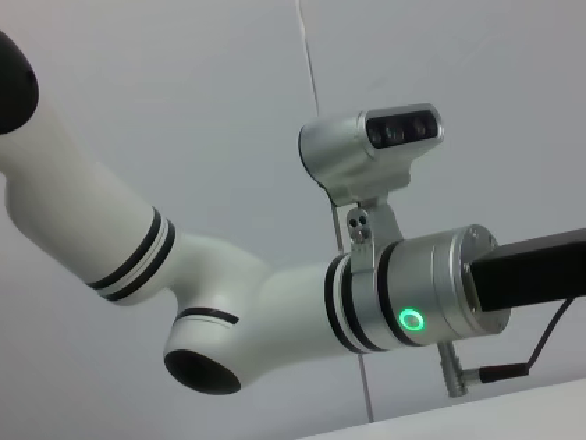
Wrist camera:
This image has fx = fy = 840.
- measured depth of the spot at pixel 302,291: 21 in
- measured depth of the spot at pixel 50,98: 32 in
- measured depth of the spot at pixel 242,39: 32 in
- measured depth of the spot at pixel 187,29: 32 in
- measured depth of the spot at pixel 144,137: 32 in
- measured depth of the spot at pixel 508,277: 18 in
